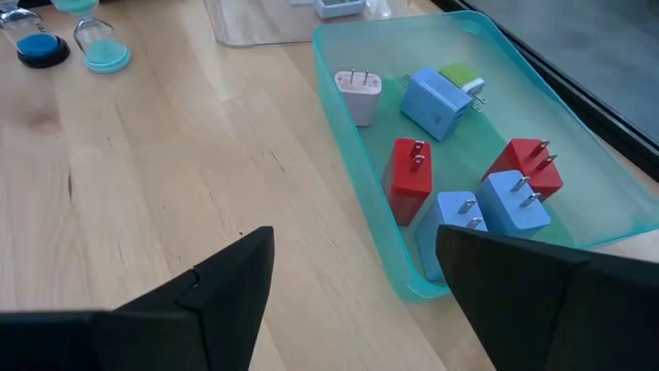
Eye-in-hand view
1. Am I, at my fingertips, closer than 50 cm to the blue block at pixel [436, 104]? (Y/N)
Y
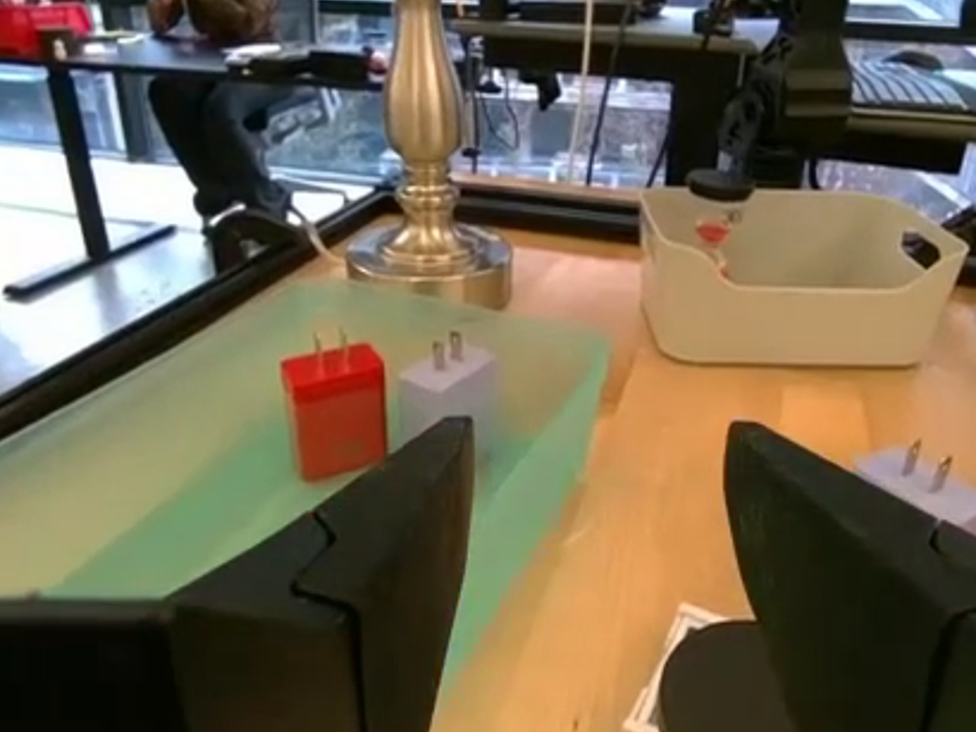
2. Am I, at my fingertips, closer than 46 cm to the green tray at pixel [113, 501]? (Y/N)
Y
